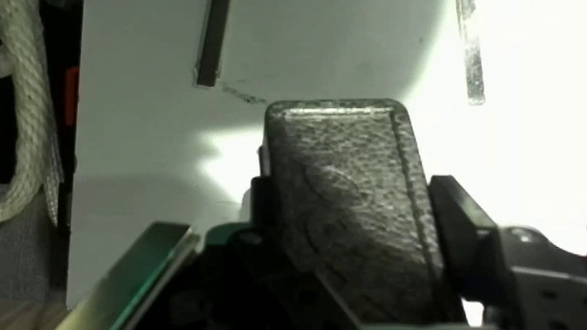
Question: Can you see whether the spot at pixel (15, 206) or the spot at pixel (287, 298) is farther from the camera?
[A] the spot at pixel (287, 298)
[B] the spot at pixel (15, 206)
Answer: B

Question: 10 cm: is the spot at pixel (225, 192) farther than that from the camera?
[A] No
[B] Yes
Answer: B

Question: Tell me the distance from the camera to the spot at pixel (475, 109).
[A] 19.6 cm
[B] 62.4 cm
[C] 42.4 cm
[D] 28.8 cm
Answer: D

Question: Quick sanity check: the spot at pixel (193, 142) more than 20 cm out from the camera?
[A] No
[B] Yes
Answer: B

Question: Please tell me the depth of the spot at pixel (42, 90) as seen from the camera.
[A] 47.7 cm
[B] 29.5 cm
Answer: B

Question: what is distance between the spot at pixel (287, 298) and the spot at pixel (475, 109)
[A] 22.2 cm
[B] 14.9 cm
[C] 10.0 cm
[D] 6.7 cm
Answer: A

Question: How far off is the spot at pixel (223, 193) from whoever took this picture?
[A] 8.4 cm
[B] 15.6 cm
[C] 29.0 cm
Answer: C

